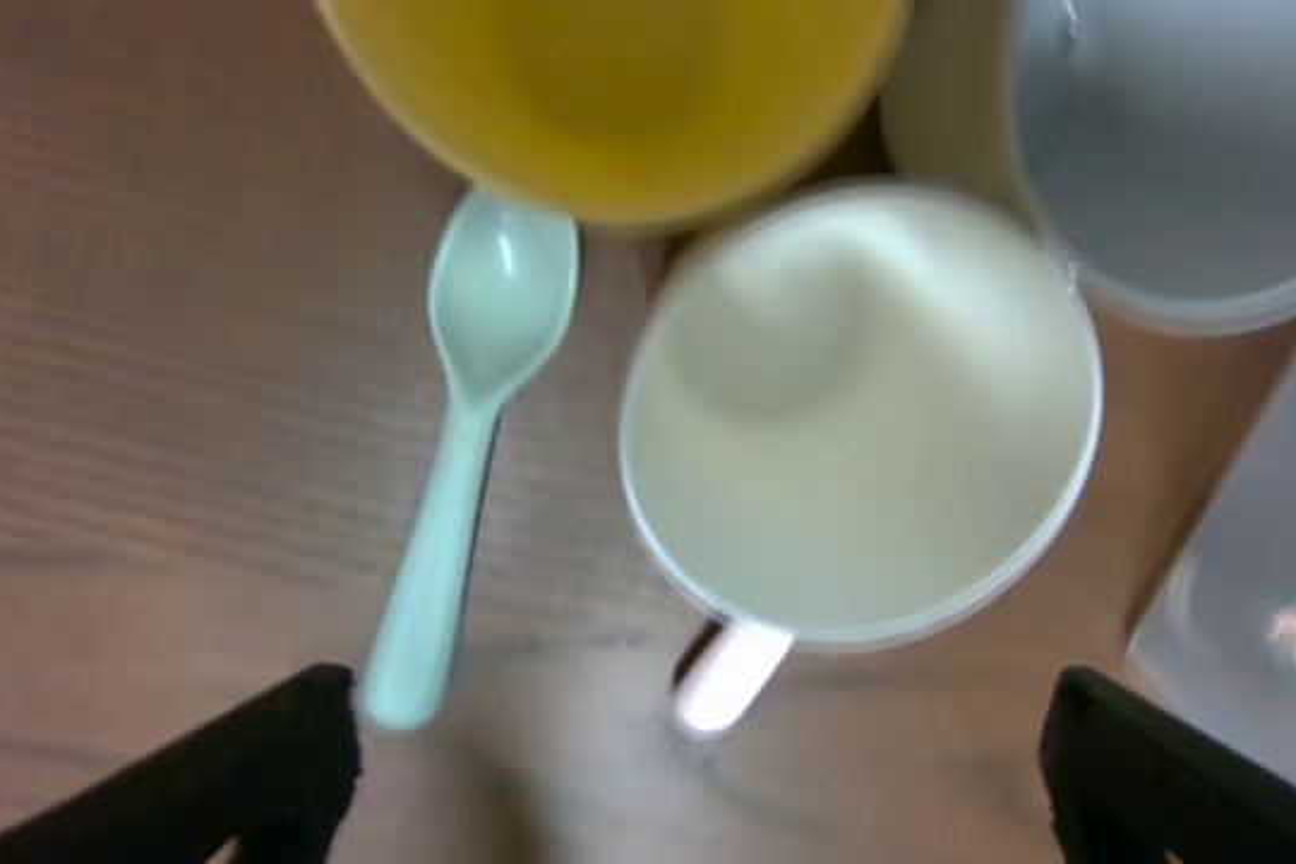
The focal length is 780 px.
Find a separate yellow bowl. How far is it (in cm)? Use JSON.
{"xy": [627, 111], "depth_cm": 17.9}
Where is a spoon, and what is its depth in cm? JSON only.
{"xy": [505, 267], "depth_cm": 18.0}
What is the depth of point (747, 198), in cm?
11.1
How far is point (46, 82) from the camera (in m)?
0.17
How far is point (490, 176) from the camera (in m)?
0.11
